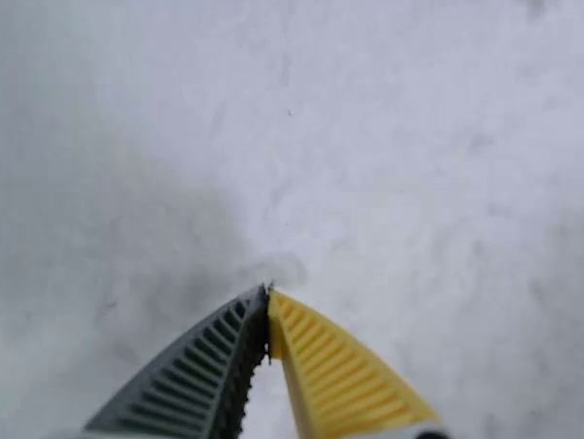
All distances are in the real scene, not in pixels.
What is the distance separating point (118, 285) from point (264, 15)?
99 millimetres

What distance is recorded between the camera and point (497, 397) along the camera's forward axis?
0.150 metres

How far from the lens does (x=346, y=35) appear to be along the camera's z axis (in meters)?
0.148

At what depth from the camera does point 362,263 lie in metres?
0.146

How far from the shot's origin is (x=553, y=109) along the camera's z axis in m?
0.155

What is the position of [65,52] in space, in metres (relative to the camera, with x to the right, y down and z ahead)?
(-0.071, -0.052, 0.137)

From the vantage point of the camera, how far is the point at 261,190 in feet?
0.469

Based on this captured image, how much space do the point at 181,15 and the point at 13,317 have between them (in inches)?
4.23

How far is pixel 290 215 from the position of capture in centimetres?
14.4

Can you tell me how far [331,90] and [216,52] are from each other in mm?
39

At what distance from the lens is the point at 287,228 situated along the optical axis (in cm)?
14.3

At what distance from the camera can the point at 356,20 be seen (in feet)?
0.486

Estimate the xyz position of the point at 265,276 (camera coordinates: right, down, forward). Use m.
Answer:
(-0.009, 0.018, 0.142)

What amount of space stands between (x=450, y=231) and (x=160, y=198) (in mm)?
97

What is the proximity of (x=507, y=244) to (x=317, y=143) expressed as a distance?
0.075m

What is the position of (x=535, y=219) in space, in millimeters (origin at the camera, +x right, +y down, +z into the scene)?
(86, 0, 153)

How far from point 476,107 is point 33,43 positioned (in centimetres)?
14.6

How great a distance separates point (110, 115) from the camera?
138mm
